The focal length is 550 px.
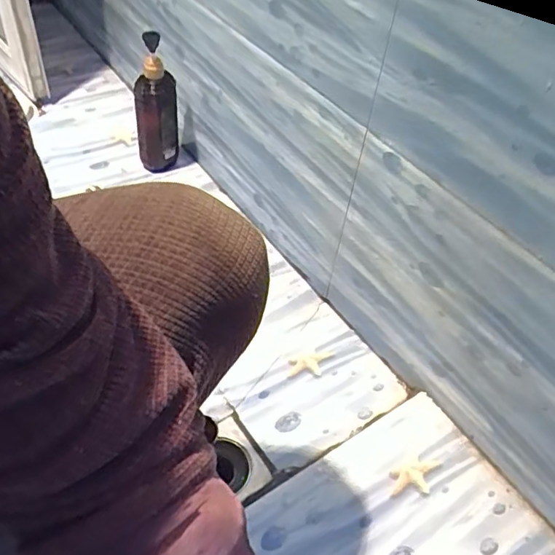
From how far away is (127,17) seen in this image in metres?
1.056

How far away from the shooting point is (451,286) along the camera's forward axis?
59.7 centimetres

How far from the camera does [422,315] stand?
0.656 meters

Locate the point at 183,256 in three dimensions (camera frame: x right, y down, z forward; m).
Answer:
(-0.052, -0.012, 0.305)

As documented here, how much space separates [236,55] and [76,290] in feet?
2.099

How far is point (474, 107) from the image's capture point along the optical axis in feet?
1.651

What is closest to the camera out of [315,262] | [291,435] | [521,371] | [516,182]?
[516,182]

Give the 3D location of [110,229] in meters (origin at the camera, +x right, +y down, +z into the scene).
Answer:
(-0.095, -0.027, 0.311)

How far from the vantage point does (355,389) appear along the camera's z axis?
71.8 cm

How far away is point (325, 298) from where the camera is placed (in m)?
0.814

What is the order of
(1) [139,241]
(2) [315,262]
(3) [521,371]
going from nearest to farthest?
(1) [139,241], (3) [521,371], (2) [315,262]

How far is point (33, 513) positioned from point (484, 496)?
1.711 ft

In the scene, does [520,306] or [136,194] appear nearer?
[136,194]

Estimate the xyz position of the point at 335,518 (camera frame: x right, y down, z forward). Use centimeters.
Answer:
(6.2, 25.9, 59.1)

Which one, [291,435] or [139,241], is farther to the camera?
[291,435]

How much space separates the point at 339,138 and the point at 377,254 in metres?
0.149

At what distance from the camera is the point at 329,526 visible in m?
0.586

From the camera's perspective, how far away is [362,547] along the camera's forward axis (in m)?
0.575

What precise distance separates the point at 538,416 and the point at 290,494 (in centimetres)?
27.1

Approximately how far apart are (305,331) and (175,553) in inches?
21.61

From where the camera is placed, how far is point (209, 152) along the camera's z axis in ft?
3.180

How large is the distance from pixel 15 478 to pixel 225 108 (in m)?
0.734
